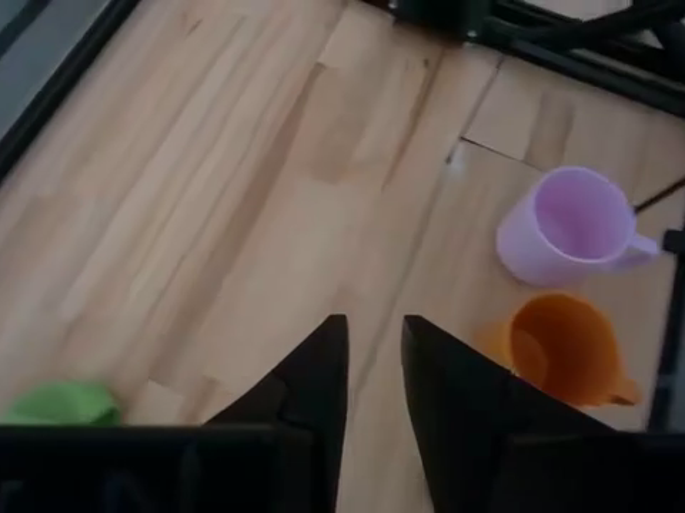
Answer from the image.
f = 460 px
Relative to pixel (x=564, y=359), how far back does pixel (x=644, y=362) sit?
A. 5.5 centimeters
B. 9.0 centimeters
B.
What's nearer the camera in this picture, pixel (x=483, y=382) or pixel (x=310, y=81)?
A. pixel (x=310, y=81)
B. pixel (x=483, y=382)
B.
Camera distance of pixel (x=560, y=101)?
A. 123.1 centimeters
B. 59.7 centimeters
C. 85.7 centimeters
B.
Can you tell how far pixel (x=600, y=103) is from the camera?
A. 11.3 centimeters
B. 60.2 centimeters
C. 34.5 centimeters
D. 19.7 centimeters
B.
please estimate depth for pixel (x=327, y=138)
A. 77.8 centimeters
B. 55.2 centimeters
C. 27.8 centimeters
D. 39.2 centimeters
B.
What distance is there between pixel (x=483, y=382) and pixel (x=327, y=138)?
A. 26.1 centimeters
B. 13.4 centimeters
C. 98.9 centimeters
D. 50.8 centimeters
D.
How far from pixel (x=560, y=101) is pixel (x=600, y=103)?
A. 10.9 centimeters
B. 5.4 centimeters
B.
